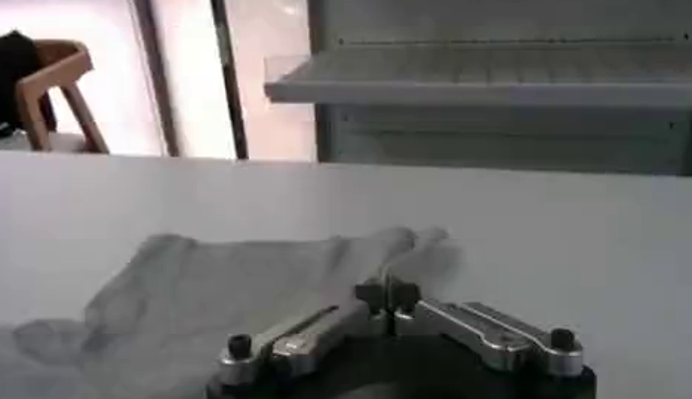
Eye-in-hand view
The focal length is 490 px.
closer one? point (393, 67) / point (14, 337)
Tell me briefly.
Point (14, 337), it seems.
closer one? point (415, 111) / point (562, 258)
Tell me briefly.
Point (562, 258), it seems.
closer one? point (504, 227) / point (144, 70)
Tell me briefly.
Point (504, 227), it seems.
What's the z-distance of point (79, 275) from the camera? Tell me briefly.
0.265 metres, roughly.
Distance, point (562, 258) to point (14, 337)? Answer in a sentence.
They're about 0.254 metres apart.
